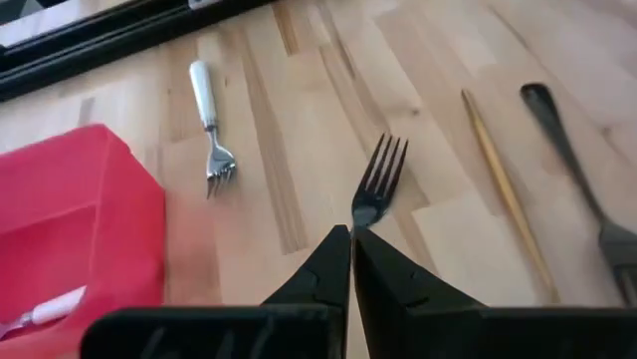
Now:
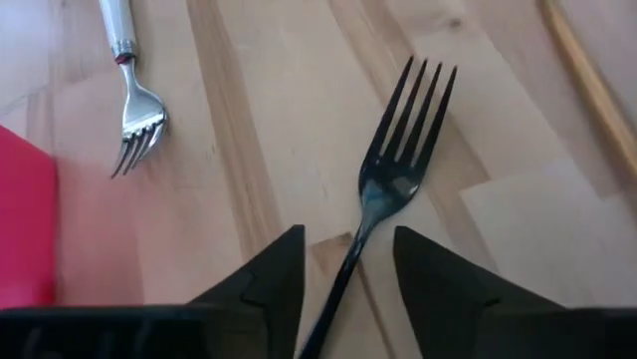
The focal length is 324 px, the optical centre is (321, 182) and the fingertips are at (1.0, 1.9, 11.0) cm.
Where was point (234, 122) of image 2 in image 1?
[277, 168]
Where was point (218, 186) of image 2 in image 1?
[267, 208]
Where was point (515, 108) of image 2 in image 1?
[446, 164]
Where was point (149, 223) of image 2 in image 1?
[224, 230]
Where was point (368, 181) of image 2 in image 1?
[357, 206]
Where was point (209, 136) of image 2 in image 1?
[262, 177]
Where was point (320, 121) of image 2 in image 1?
[330, 169]
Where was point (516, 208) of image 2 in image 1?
[444, 222]
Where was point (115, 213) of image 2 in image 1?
[202, 224]
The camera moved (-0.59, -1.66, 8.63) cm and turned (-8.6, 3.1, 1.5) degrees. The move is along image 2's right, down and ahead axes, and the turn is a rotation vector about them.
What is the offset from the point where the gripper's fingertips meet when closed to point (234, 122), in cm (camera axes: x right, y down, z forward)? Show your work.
Same point in image 1: (277, 168)
Lens distortion: small
Corrected for the turn = (277, 168) rotated by (8.6, -3.1, -1.5) degrees = (257, 120)
Shift in x = 257 - 234 = 23 px
Pixels from centre = 257 - 321 = -64 px
Depth = (focal length × move right - pixels from centre × move ahead) / shift = (324 × (-0.59) - (-64) × 8.63) / 23 = (-191.16 - (-552.32)) / 23 = 361.16 / 23 = 15.7 cm
Right of the camera = (x - centre x) × depth / focal length = (234 - 321) × 15.7 / 324 = -4.2 cm
Down from the camera = (y - centre y) × depth / focal length = (122 - 182) × 15.7 / 324 = -2.9 cm
Offset = (right, down, depth) - fingertips = (-4.2, -2.9, 15.7) - (1.0, 1.9, 11.0) = (-5.2, -4.8, 4.7) cm
Would closing now pinch that exact spot? no
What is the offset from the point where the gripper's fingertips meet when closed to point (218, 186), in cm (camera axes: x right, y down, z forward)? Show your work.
Same point in image 1: (267, 208)
Lens distortion: small
Corrected for the turn = (267, 208) rotated by (8.6, -3.1, -1.5) degrees = (249, 161)
Shift in x = 249 - 218 = 31 px
Pixels from centre = 249 - 321 = -72 px
Depth = (focal length × move right - pixels from centre × move ahead) / shift = (324 × (-0.59) - (-72) × 8.63) / 31 = (-191.16 - (-621.36)) / 31 = 430.2 / 31 = 13.9 cm
Right of the camera = (x - centre x) × depth / focal length = (218 - 321) × 13.9 / 324 = -4.4 cm
Down from the camera = (y - centre y) × depth / focal length = (186 - 182) × 13.9 / 324 = 0.2 cm
Offset = (right, down, depth) - fingertips = (-4.4, 0.2, 13.9) - (1.0, 1.9, 11.0) = (-5.4, -1.7, 2.9) cm
Would closing now pinch that exact spot? no
